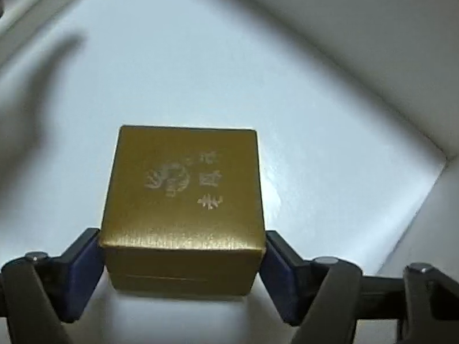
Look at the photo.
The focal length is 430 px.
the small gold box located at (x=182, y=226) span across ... 2.0 in
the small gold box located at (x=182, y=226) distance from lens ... 5.1 in
